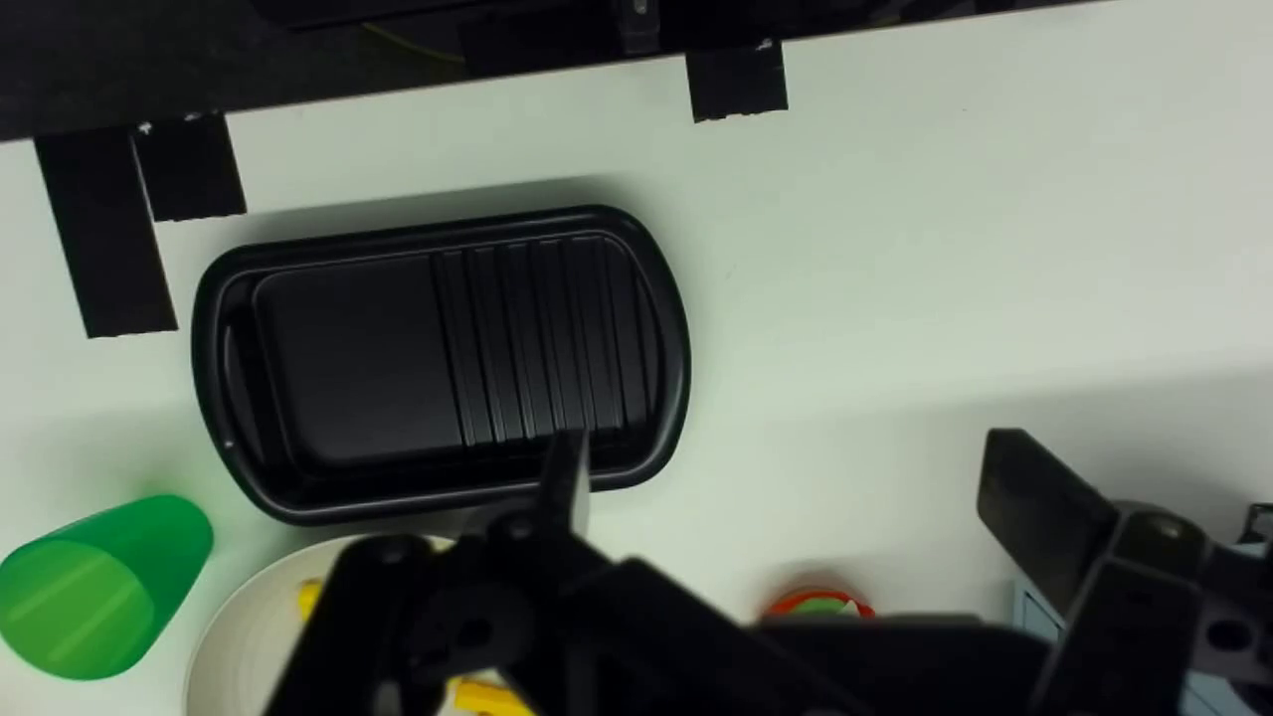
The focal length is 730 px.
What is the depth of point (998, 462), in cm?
15.1
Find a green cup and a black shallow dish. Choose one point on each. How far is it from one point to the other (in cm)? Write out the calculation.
Green cup: pixel (94, 580), depth ≈ 40.4 cm
Black shallow dish: pixel (413, 346), depth ≈ 40.6 cm
Offset across the image ≈ 21.8 cm
Depth offset = 40.6 - 40.4 = 0.2 cm
Distance = sqrt(offset across the image^2 + depth offset^2) = sqrt(21.8^2 + 0.2^2) = 21.8 cm
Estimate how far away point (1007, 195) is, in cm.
39.7
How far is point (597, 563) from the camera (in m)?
0.10
